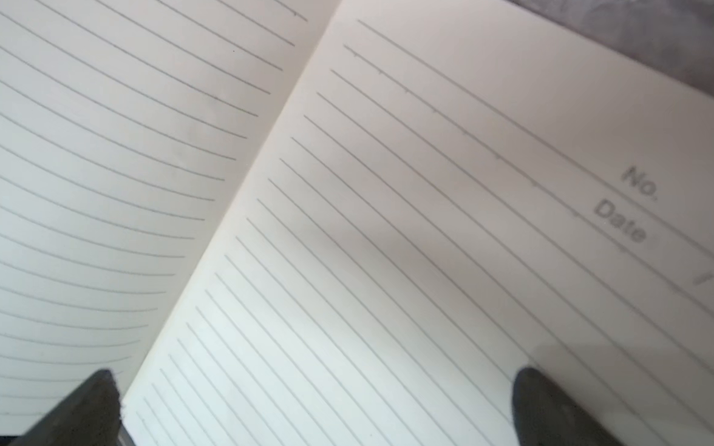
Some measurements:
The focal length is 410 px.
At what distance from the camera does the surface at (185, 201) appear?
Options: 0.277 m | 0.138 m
0.138 m
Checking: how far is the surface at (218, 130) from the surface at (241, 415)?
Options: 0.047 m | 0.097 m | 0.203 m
0.097 m
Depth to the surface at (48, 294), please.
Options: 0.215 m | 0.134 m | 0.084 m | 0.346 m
0.134 m
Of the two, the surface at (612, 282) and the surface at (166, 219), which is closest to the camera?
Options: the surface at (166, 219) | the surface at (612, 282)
the surface at (612, 282)
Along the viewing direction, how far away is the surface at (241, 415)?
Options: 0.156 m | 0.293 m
0.156 m
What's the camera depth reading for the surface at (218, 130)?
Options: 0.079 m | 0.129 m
0.129 m
